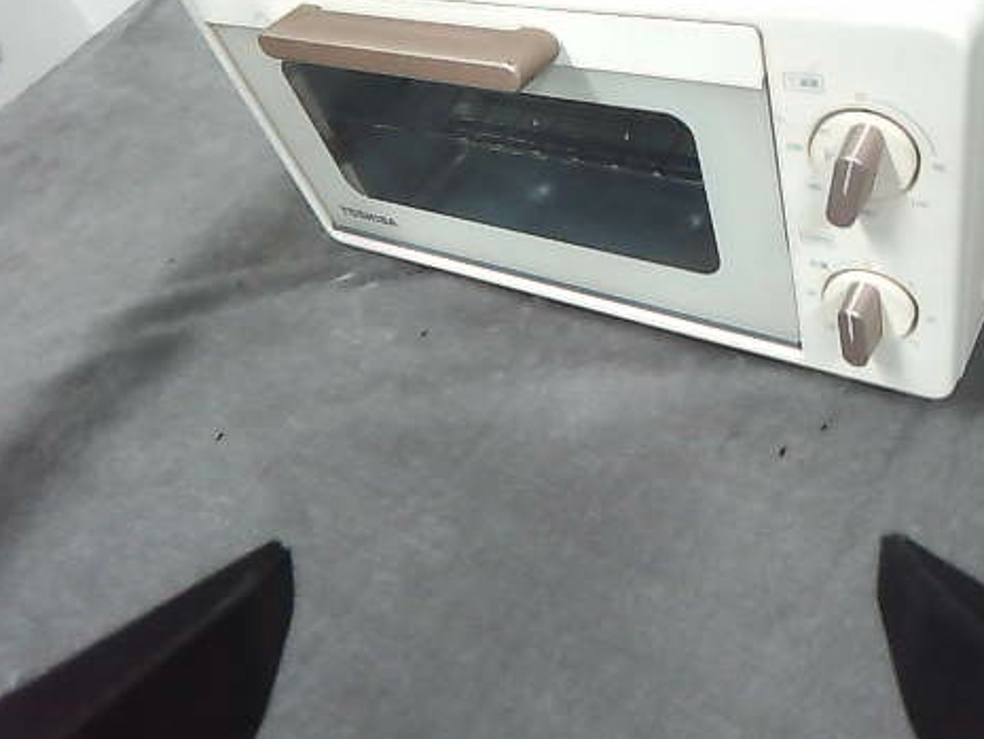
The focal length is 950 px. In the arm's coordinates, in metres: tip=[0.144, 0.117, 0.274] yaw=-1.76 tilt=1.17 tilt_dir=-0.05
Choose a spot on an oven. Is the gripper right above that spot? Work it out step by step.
Oven: at (946, 26)
Going straight down, the gripper lands: below the image
Offset right in the image ≈ 0.090 m
Offset up in the image ≈ 0.190 m
Image right, in the arm's axes = (cos(yaw), sin(yaw)) = (cos(-1.76), sin(-1.76)) = (-0.188, -0.982)
Image up, in the arm's axes = (-sin(yaw), cos(yaw)) = (0.982, -0.188)
Move = offset right × image right + offset up × image up = 0.090 × (-0.188, -0.982) + 0.190 × (0.982, -0.188) = (0.170, -0.124) m
New position = tip + move = (0.144, 0.117) + (0.170, -0.124) = (0.314, -0.007) m
Length of the move = √(0.170² + (-0.124)²) = 0.210 m
Lined up (within 0.02 m)? 0.210 ≥ 0.02, so no
